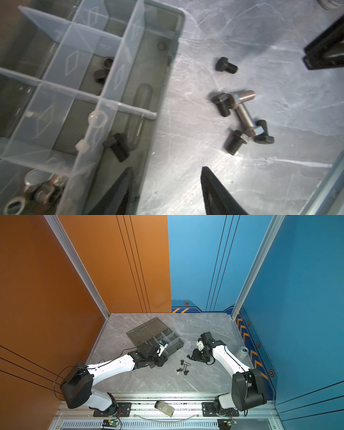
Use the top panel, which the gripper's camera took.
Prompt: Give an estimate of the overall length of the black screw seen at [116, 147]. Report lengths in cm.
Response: 3.6 cm.

